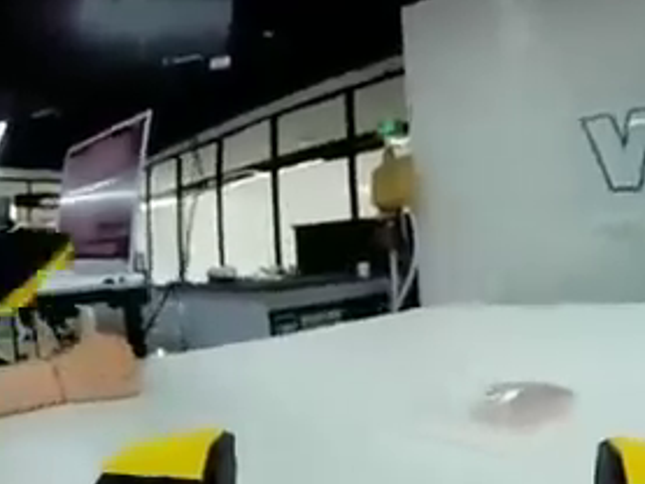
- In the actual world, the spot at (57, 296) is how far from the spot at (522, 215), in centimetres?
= 260.8
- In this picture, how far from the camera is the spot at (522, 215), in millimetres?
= 2704
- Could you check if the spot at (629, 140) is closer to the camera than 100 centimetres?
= nope
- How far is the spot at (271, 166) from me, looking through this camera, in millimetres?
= 4875
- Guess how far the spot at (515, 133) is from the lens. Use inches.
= 107.0
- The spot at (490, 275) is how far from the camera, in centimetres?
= 282.4
